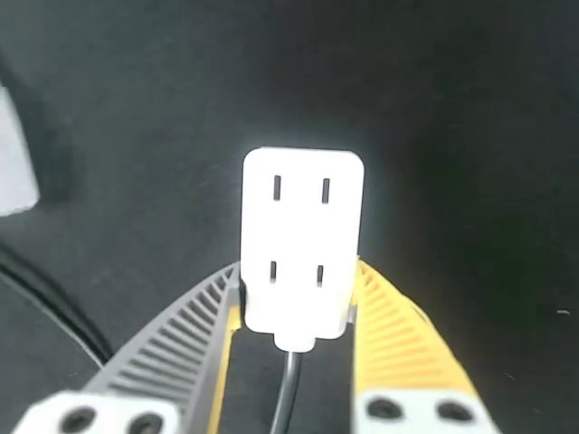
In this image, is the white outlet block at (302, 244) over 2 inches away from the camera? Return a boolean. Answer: true
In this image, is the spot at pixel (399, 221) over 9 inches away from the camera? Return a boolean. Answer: false
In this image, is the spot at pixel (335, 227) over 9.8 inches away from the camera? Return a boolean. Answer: false
